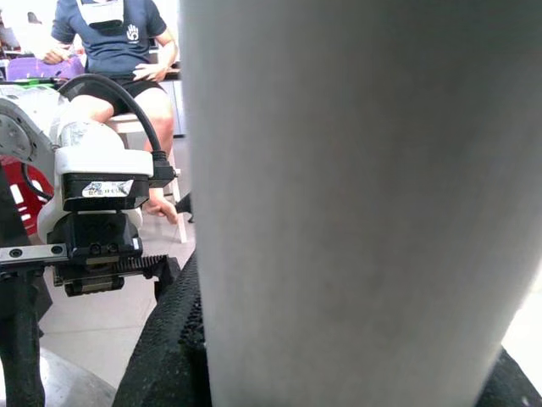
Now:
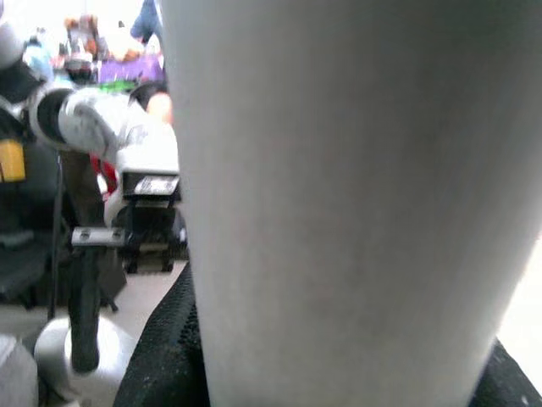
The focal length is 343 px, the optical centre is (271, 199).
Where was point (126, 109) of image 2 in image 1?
[56, 107]
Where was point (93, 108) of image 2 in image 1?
[14, 104]
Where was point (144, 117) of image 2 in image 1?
[75, 117]
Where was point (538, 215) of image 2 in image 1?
out of view
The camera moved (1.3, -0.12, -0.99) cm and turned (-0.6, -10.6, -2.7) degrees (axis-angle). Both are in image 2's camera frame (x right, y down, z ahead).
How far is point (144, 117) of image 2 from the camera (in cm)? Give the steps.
Match in image 1: (75, 117)
Lens distortion: small
Without the rotation = (75, 117) rotated by (0.6, 10.6, 2.7) degrees = (155, 113)
Parallax in x = 155 − 144 = 11 px
Pixels from centre = 155 − 271 = -116 px
Depth = (focal length × move right − pixels from centre × move ahead) ÷ parallax = (343 × 1.3 − (-116) × (-0.99)) ÷ 11 = (445.9 − 114.84) ÷ 11 = 331.06 ÷ 11 = 30.1 cm
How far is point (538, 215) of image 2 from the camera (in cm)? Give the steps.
Match in image 1: out of view, so can't triangulate
Depth by eye ≈ 4.9 cm
